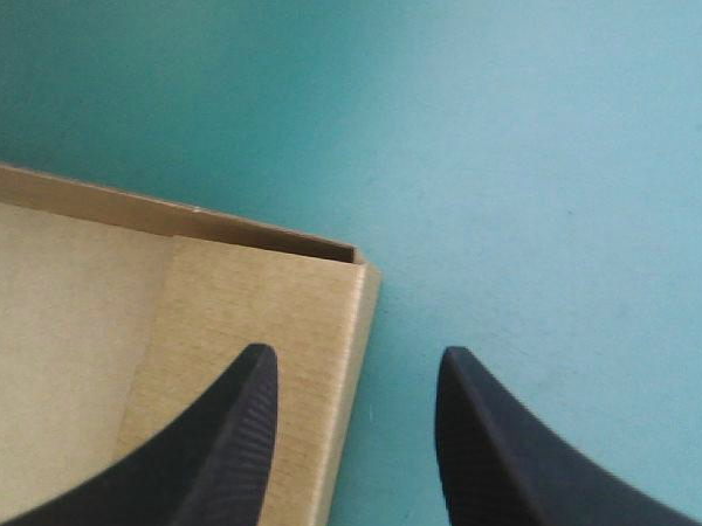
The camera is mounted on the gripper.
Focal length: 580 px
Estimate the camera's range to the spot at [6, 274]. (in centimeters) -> 34.8 cm.
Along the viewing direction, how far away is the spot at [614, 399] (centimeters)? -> 31.8 cm.
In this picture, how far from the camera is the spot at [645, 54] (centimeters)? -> 34.1 cm.
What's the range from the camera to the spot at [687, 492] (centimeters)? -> 31.0 cm.
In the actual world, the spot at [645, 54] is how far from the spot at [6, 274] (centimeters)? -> 40.2 cm.
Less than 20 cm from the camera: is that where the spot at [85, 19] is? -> No.
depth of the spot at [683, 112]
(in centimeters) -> 33.5 cm.
